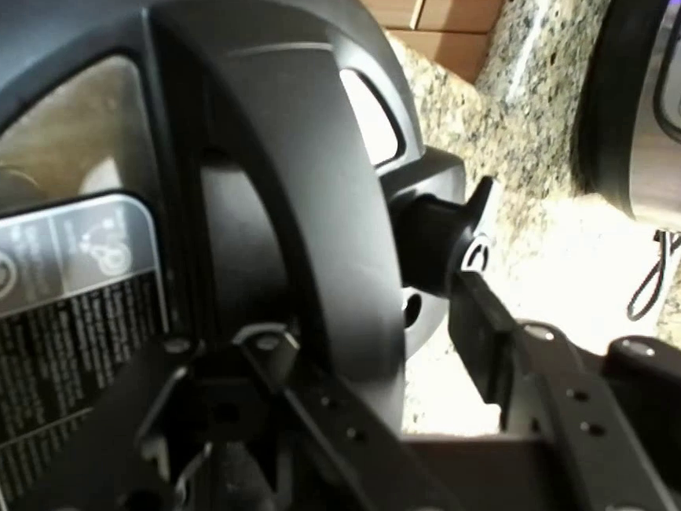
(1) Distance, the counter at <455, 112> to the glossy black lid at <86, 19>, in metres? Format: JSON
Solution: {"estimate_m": 0.225}
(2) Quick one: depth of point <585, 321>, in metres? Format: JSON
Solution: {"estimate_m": 0.587}
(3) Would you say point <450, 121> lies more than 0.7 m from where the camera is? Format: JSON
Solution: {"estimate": false}
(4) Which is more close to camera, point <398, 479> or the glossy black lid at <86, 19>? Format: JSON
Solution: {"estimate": "point <398, 479>"}
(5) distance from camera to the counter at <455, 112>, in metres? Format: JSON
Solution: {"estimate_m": 0.306}
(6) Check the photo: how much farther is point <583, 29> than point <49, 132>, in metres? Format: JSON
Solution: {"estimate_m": 0.276}
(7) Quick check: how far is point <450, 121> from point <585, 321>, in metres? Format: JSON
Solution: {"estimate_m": 0.362}
